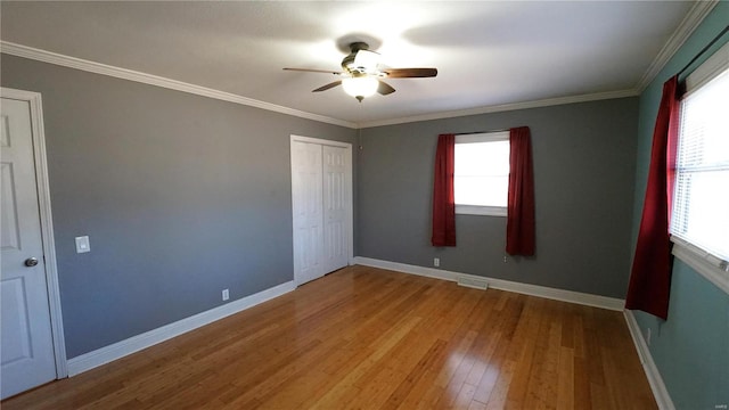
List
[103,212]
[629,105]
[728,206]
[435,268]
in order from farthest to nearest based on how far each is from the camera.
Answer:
[435,268], [629,105], [103,212], [728,206]

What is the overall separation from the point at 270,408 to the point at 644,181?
3.78 meters

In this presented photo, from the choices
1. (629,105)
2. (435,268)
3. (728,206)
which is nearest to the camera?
(728,206)

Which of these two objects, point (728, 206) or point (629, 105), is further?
point (629, 105)

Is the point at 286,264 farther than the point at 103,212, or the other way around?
the point at 286,264

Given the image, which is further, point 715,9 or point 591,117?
point 591,117

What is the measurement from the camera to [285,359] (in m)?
2.65

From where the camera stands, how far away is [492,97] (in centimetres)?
363

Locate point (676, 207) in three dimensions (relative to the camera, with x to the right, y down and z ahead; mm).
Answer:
(2092, 19, 2082)

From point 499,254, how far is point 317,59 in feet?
11.1

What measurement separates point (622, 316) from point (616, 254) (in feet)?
2.18

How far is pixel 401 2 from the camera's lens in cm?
166

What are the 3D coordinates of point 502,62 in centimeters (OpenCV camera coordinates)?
(112, -116, 252)

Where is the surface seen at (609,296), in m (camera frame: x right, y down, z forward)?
(2.83, 1.06, 3.58)

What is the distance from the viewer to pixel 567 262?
3.81m

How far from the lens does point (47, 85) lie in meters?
2.30

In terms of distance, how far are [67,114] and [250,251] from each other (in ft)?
6.78

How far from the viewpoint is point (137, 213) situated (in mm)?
2801

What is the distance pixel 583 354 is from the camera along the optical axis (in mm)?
2666

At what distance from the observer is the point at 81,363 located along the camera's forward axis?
2.50m

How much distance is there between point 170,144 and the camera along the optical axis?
3.00m

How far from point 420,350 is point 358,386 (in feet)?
2.41

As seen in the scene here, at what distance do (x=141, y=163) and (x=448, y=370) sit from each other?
3.20 m
